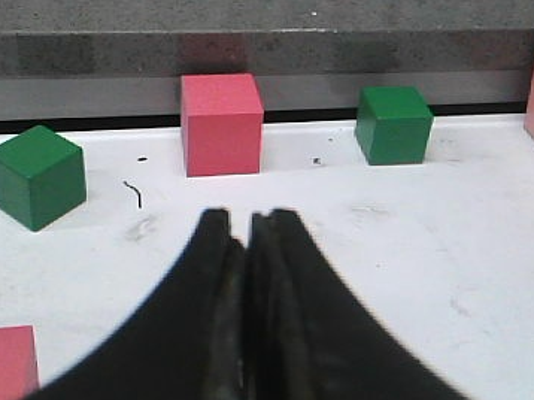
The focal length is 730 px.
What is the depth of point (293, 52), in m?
0.633
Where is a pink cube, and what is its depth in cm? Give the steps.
Pixel: (221, 106)
Edge pixels: (220, 76), (224, 174)
Size in pixels = √((224 − 220)² + (174 − 76)²) = 98 px
Actual size ≈ 8.1 cm
Depth = focal length × actual size ÷ size in pixels = 730 × 8.1 ÷ 98 = 60.3 cm
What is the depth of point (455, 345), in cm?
47.1
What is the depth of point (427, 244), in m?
0.549
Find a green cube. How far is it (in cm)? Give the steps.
Pixel: (36, 169)
Edge pixels: (18, 137), (58, 217)
Size in pixels = √((58 − 18)² + (217 − 137)²) = 89 px
Actual size ≈ 6.5 cm
Depth = focal length × actual size ÷ size in pixels = 730 × 6.5 ÷ 89 = 53.3 cm
